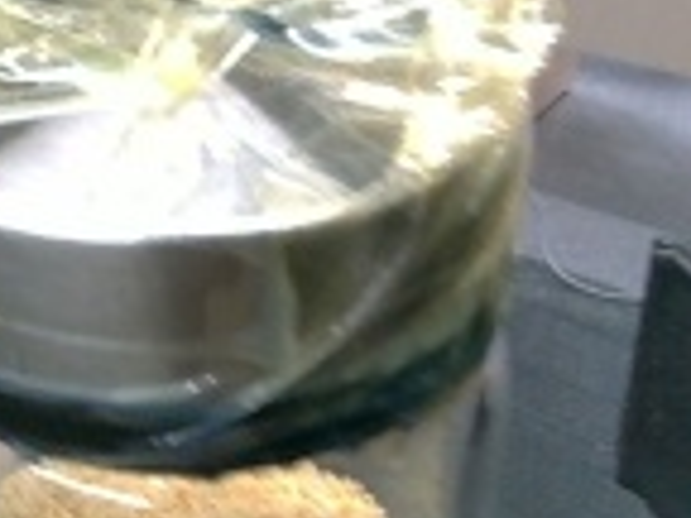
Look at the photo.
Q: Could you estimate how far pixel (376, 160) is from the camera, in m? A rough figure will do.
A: Somewhere near 0.07 meters.
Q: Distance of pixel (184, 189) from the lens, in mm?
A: 66 millimeters or so.
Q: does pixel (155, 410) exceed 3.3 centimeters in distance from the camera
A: yep
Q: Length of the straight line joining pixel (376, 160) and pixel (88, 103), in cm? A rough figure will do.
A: They're about 2 centimeters apart.
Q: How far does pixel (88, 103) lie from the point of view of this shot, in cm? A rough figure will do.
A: 7 centimeters from the camera.
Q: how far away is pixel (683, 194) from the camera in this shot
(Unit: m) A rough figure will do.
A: Its depth is about 1.96 meters.
